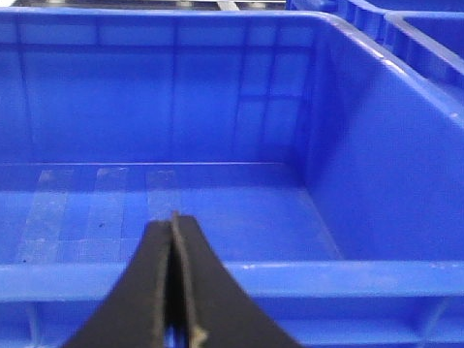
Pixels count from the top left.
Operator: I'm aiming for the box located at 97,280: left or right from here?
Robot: Left.
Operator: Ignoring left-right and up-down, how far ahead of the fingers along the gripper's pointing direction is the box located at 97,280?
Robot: About 0.019 m.
